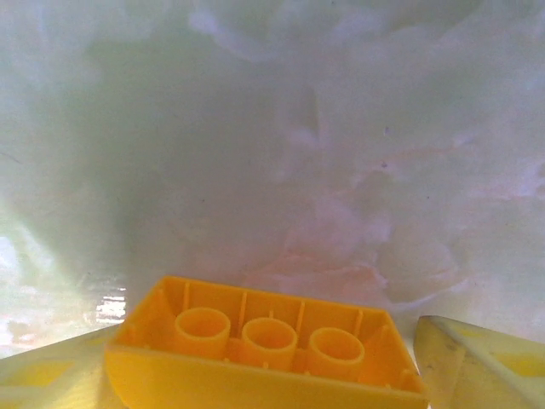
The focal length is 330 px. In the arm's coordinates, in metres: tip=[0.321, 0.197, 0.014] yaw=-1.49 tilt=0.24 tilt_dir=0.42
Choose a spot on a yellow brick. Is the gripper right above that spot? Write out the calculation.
Yellow brick: at (264, 342)
Spot straight below the gripper: (281, 335)
Offset right in the image ≈ -0.002 m
Offset up in the image ≈ 0.008 m (as if seen from straight overhead; perspective puts the point's pixel below the landing spot)
Image right, in the arm's axes = (cos(yaw), sin(yaw)) = (cos(-1.49), sin(-1.49)) = (0.081, -0.997)
Image up, in the arm's axes = (-sin(yaw), cos(yaw)) = (0.997, 0.081)
Move = offset right × image right + offset up × image up = -0.002 × (0.081, -0.997) + 0.008 × (0.997, 0.081) = (0.008, 0.003) m
Target = tip + move = (0.321, 0.197) + (0.008, 0.003) = (0.329, 0.200) m
Length of the move = √(0.008² + 0.003²) = 0.009 m
Lined up (within 0.02 m)? 0.009 < 0.02, so yes
